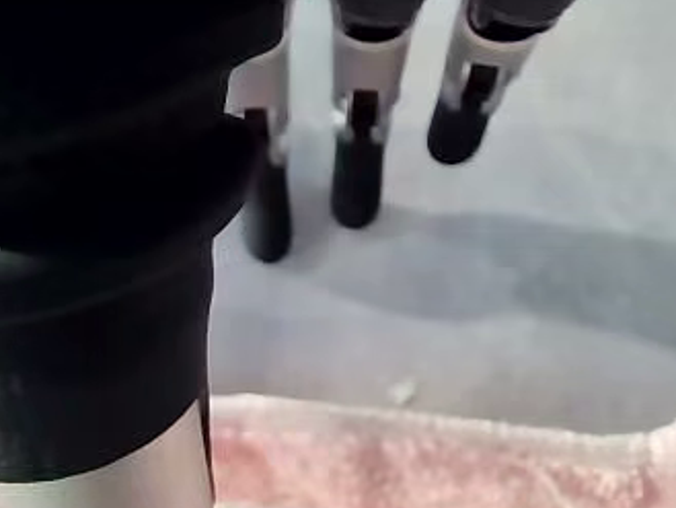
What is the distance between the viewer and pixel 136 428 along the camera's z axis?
0.209 ft

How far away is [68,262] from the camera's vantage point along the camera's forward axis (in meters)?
0.051

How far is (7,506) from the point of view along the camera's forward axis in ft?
0.204

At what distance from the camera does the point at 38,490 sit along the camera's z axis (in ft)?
0.201

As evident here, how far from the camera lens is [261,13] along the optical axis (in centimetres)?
5.4

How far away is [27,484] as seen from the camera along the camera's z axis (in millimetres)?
61

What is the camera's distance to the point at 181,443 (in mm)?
70

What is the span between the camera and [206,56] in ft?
0.167

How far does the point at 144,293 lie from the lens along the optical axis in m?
0.057
